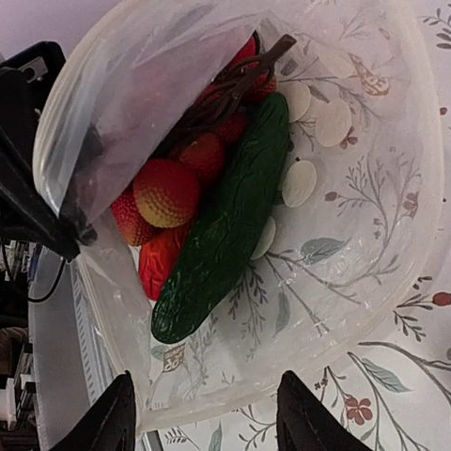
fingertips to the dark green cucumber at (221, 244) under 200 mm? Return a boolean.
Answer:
true
